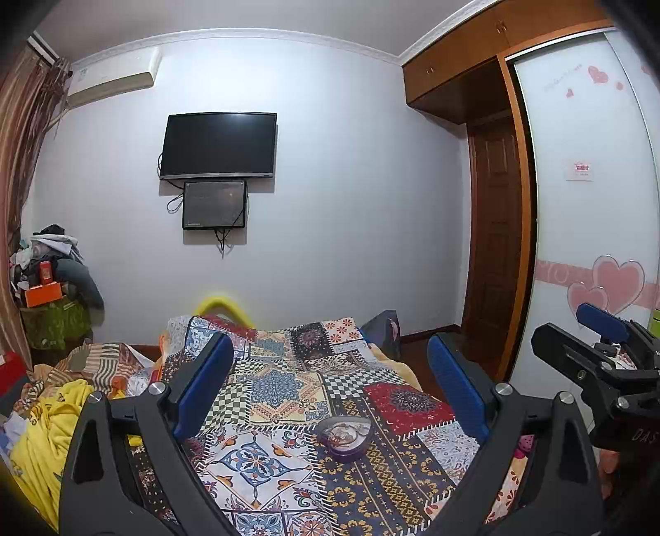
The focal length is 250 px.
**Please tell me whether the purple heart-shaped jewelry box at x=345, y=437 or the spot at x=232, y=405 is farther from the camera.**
The spot at x=232, y=405.

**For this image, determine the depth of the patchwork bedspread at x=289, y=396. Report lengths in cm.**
Approximately 49.6 cm.

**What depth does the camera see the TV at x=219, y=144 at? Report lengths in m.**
Approximately 1.301 m.

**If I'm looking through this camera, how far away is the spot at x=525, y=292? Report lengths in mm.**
Approximately 970 mm.

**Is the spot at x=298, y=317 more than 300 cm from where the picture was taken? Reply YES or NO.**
NO.

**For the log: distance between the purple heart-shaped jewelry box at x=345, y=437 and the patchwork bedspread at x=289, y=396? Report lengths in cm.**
Approximately 17.3 cm.

